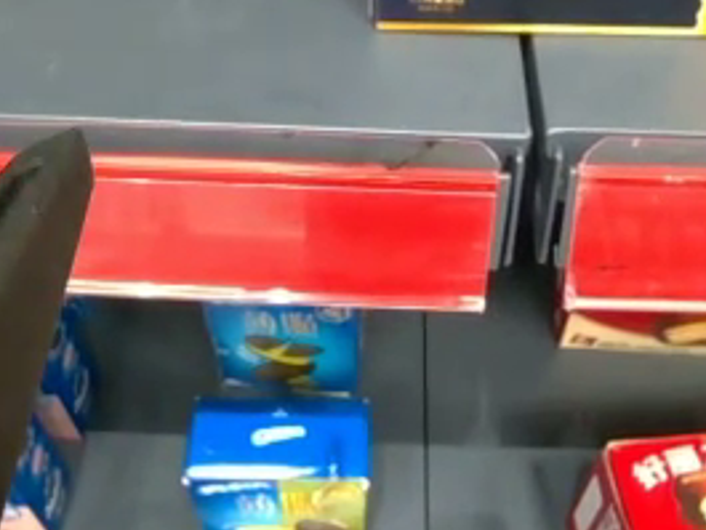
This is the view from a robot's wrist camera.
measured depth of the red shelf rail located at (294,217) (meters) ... 0.23
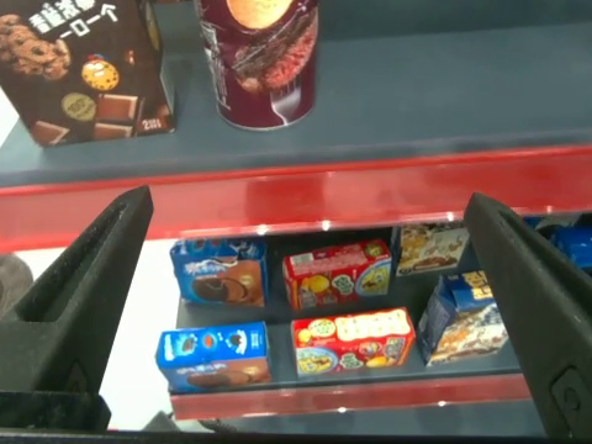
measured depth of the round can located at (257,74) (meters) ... 0.23
